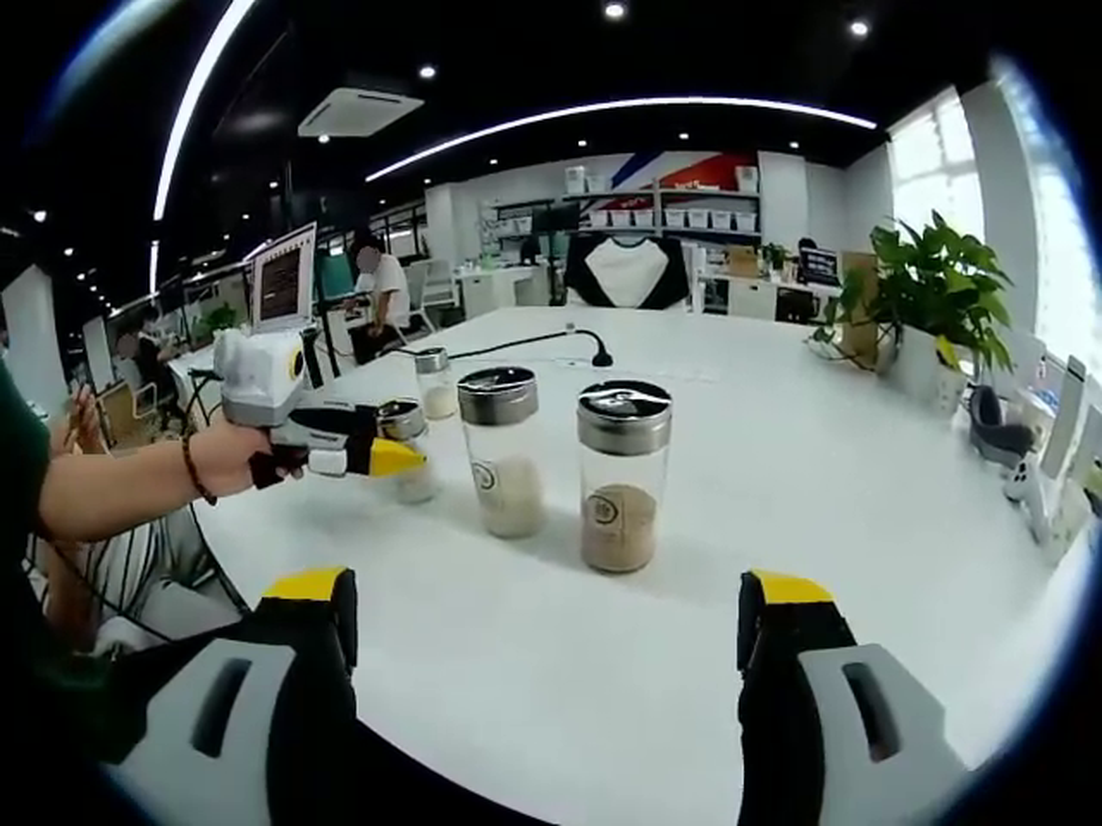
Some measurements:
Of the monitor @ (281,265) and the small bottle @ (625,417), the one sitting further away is the monitor.
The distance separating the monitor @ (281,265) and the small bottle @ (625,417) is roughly 93 cm.
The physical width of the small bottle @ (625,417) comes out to 5 cm.
